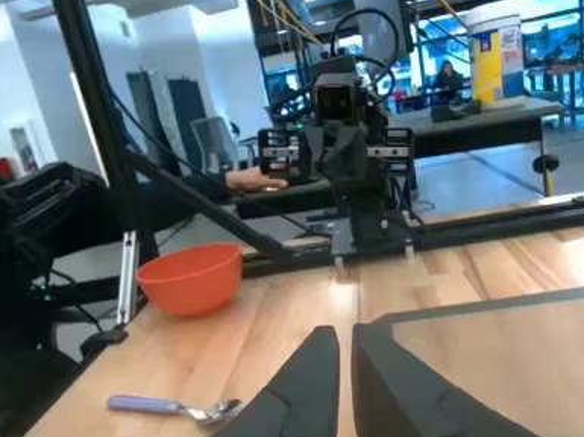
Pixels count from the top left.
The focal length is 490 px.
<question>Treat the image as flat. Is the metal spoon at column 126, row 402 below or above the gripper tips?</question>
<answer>Below</answer>
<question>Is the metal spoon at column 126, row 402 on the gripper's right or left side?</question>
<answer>Left</answer>
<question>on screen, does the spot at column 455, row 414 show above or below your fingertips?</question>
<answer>Below</answer>
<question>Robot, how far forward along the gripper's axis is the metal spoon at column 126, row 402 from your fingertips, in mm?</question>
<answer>309 millimeters</answer>
